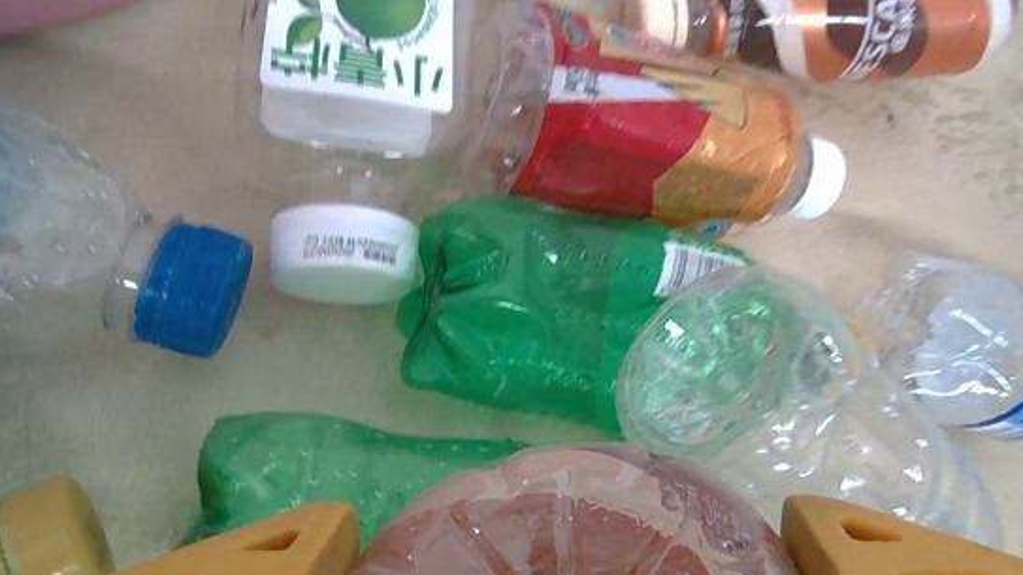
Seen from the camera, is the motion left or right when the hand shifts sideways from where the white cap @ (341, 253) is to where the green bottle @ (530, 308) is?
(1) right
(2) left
(1)
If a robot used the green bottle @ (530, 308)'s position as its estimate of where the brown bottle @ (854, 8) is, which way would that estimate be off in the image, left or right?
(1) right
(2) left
(2)
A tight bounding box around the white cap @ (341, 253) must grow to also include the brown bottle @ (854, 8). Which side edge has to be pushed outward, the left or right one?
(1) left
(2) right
(2)
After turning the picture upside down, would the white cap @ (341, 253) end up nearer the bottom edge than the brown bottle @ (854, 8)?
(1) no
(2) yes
(1)
